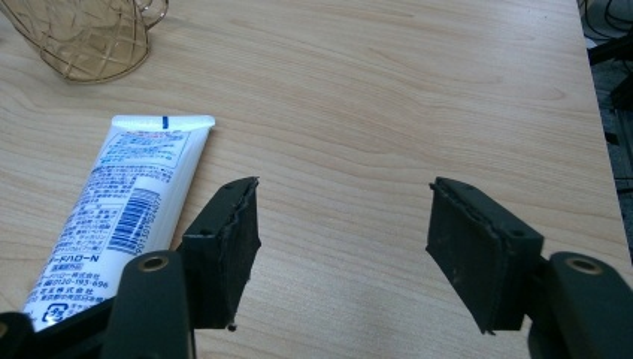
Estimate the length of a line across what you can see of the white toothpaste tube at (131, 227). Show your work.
True span ≈ 4.2 cm
Edges: (78, 202), (169, 245)
Span in pixels = sqrt((169 - 78)^2 + (245 - 202)^2) = 101 px
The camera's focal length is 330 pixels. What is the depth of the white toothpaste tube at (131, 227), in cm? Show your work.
Depth = focal length * true span / span in pixels = 330 * 4.2 / 101 = 13.7 cm
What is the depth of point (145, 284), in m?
0.060
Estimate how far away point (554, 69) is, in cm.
23.8
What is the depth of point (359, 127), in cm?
20.3
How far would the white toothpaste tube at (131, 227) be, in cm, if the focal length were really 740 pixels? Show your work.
Depth = focal length * true span / span in pixels = 740 * 4.2 / 101 = 30.8 cm
